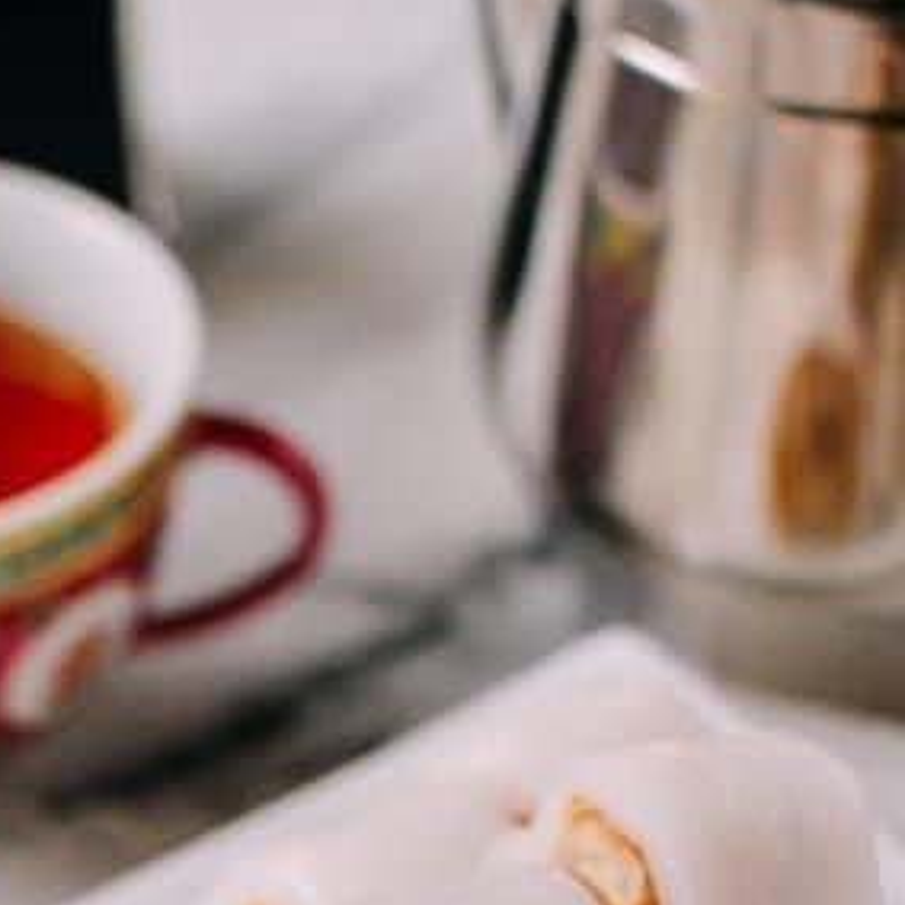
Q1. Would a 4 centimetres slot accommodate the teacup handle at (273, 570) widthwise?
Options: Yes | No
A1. Yes

